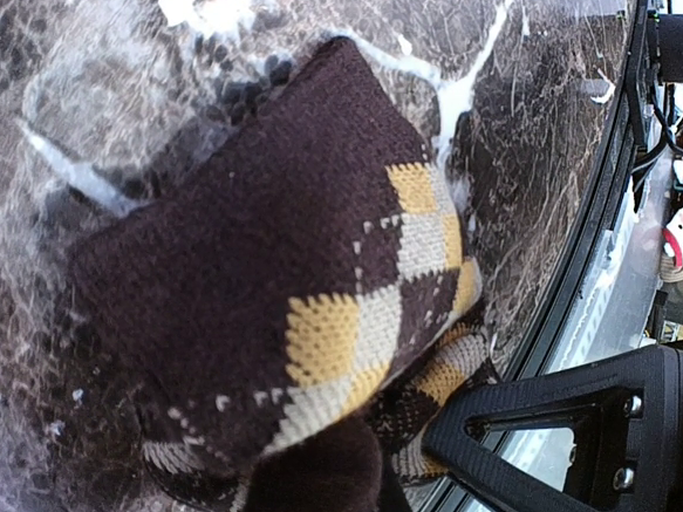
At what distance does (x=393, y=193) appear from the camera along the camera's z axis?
0.076m

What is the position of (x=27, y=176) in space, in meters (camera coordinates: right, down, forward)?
(-0.047, -0.012, 0.047)

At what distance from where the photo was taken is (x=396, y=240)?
0.073 m

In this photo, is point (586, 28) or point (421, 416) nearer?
point (421, 416)

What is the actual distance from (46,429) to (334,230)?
64 mm

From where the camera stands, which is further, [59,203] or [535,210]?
[535,210]

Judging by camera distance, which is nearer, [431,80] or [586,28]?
[431,80]

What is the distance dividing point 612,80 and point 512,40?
0.142 metres

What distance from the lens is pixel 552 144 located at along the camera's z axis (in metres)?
0.149

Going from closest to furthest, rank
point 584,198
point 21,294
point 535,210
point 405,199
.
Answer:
point 21,294 < point 405,199 < point 535,210 < point 584,198

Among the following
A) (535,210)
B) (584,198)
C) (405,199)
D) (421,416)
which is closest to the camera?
(405,199)

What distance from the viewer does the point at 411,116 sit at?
0.094 metres

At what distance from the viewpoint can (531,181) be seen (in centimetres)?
14.1

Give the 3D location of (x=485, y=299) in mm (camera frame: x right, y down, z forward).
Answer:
(51, 15, 136)

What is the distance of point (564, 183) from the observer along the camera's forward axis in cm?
16.3

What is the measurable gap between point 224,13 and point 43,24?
0.031 m

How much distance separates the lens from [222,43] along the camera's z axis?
61mm

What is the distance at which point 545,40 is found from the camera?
13.2 cm

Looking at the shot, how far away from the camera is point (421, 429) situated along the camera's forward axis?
9.9cm

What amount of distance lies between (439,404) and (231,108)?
9.0 centimetres

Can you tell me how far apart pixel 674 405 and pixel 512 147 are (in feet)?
0.325

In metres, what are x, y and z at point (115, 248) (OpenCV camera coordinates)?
(-0.034, -0.001, 0.054)
